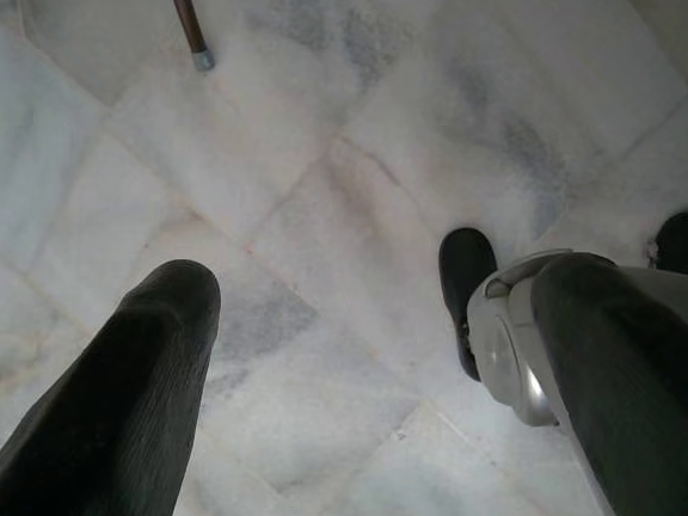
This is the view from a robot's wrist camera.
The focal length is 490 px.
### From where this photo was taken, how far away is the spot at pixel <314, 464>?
25.5 in.

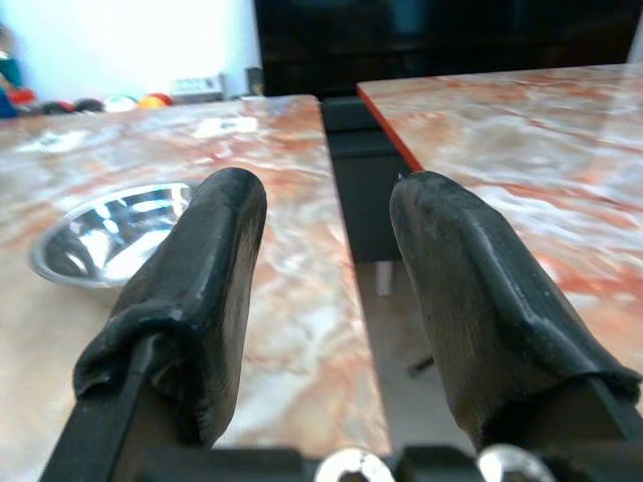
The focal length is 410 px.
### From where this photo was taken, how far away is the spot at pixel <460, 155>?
19.0 in.

